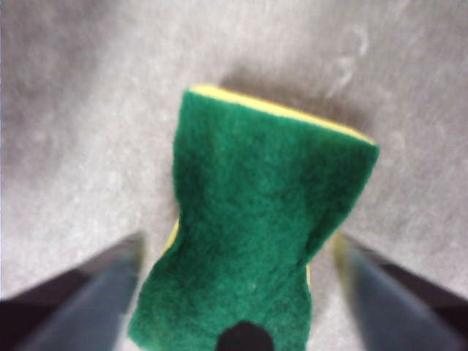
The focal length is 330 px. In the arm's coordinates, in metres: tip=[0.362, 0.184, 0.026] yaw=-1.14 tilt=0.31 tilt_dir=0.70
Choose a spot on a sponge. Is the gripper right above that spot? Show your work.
Sponge: pixel (256, 219)
Going straight down, the gripper lands at: (239, 238)
Offset right in the image ~ 0.007 m
Offset up in the image ~ 0.012 m
Image right, in the arm's axes = (cos(yaw), sin(yaw)) = (cos(-1.14), sin(-1.14)) = (0.418, -0.909)
Image up, in the arm's axes = (-sin(yaw), cos(yaw)) = (0.909, 0.418)
Move = offset right * image right + offset up * image up = 0.007 * (0.418, -0.909) + 0.012 * (0.909, 0.418) = (0.014, -0.001) m
Goal = tip + move = (0.362, 0.184) + (0.014, -0.001) = (0.376, 0.183) m
Distance to move = sqrt(0.014**2 + (-0.001)**2) = 0.014 m
Lined up (within 0.02 m)? 0.014 < 0.02, so yes
